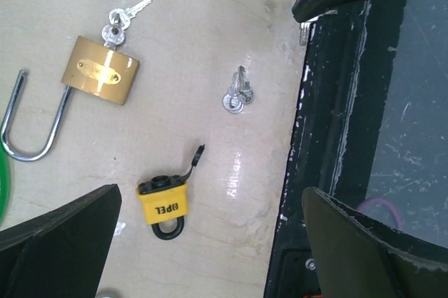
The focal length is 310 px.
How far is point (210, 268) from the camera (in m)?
0.349
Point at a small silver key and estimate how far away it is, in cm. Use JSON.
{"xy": [120, 16], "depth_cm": 28.5}
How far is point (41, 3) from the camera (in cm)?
27.0
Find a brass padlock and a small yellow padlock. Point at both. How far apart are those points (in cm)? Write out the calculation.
Brass padlock: at (100, 70), depth: about 27.5 cm
Small yellow padlock: at (162, 192), depth: about 29.2 cm
Gap across the image: about 12.3 cm
Depth gap = 29.2 - 27.5 = 1.7 cm
Straight-line distance = sqrt(gap across the image^2 + depth gap^2) = sqrt(12.3^2 + 1.7^2) = 12.4 cm
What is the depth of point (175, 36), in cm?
30.3
